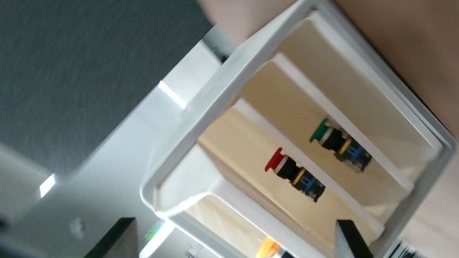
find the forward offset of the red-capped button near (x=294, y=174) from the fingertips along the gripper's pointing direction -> 10.0 in
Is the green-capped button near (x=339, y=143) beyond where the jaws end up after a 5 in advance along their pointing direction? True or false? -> True
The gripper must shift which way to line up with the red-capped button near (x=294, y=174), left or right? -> Right
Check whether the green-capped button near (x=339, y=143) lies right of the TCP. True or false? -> True
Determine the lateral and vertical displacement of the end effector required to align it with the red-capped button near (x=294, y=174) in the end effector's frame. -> Right: 2.2 in, then down: 1.6 in
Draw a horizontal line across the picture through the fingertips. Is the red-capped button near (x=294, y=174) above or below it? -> Above
